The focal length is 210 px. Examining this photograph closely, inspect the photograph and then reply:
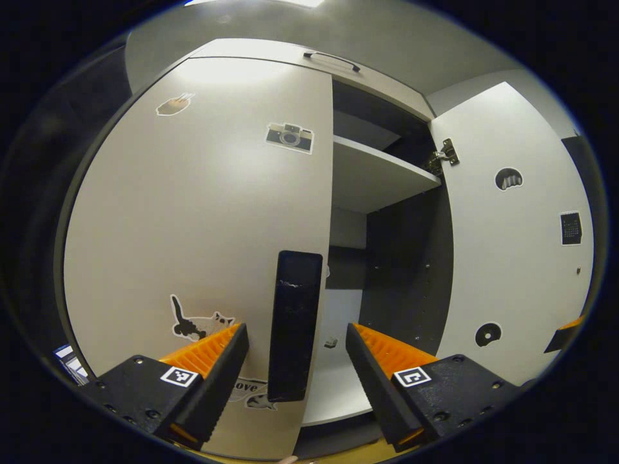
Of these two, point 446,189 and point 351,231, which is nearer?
point 446,189

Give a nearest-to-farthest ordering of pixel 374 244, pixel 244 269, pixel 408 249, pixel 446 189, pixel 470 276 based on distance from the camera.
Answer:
1. pixel 244 269
2. pixel 470 276
3. pixel 446 189
4. pixel 408 249
5. pixel 374 244

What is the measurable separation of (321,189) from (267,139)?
7.7 cm

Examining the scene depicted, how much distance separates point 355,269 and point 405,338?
0.261 m

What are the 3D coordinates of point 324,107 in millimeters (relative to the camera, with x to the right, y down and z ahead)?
(22, -177, 216)

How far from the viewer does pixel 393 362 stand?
84mm

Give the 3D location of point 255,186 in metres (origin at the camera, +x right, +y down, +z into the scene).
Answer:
(-0.045, -0.044, 0.166)

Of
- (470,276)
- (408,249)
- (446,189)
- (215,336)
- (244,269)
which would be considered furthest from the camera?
(408,249)

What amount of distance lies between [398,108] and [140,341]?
532 mm

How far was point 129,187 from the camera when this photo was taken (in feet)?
0.402

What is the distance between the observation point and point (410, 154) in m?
0.395

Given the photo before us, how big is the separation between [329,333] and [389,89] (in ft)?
2.224

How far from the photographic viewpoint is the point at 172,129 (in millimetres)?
145

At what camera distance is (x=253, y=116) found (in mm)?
178

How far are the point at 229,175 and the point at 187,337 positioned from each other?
156mm

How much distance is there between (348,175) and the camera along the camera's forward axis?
1.154 feet

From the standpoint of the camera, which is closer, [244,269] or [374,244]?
[244,269]

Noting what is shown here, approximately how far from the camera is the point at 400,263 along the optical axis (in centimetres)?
41.6

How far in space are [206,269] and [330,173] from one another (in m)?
0.150

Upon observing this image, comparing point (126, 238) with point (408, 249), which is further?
point (408, 249)

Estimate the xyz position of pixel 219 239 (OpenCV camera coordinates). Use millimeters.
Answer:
(-69, 6, 147)

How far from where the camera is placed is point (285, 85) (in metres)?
0.204

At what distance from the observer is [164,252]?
129 mm
